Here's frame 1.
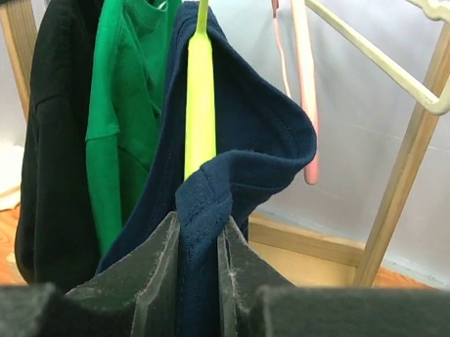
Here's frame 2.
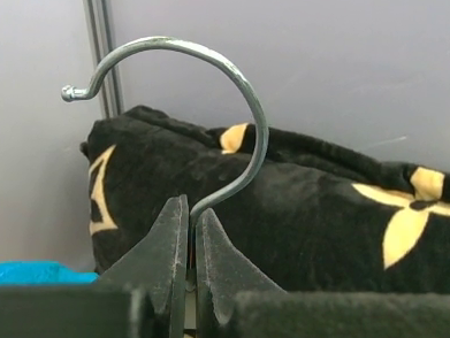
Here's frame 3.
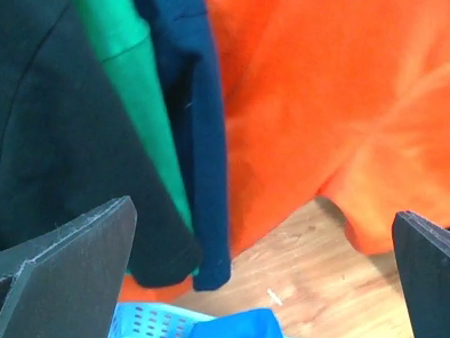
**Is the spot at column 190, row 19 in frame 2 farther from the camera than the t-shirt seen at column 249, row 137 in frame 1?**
yes

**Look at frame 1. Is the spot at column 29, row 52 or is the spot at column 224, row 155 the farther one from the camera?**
the spot at column 29, row 52

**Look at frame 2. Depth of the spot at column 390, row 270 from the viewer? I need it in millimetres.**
430 mm

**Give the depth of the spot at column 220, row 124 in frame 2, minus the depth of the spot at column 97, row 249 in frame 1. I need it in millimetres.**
373 mm

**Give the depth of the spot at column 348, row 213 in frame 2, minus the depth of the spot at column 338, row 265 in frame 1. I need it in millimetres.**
-208 mm

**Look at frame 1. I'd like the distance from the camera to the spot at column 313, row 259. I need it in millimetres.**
692 mm

